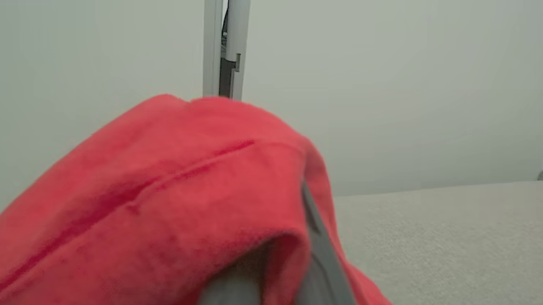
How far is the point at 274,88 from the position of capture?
705 millimetres

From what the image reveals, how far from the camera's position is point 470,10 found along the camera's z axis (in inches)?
30.71

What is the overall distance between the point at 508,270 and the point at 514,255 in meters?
0.037

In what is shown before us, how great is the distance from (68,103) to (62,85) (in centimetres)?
3.1

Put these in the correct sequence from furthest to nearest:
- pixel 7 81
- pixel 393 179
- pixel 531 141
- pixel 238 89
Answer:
pixel 531 141 > pixel 393 179 > pixel 238 89 > pixel 7 81

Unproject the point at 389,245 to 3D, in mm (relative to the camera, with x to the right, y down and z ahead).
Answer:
(131, 103, 381)

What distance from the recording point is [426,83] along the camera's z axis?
826mm

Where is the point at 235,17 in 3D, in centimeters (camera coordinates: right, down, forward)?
(-6.2, -23.9, 62.8)

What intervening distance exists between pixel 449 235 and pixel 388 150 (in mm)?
492

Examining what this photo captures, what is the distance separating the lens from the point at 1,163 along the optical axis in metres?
0.593

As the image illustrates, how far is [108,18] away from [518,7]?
90.4cm

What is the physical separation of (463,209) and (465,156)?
60.0 cm

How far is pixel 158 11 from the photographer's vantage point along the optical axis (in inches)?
22.93

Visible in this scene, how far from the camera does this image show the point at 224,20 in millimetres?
629

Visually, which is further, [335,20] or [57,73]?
[335,20]

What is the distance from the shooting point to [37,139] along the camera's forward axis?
1.961 feet

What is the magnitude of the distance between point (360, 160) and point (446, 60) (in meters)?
0.310

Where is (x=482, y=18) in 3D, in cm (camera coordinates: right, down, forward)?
(49.4, -31.4, 80.1)

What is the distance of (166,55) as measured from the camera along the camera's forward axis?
615mm

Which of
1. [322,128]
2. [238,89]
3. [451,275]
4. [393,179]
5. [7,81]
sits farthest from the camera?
[393,179]

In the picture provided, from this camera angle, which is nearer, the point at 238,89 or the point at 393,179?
the point at 238,89

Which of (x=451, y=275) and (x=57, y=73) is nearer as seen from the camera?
(x=451, y=275)

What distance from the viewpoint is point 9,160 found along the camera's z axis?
0.595m
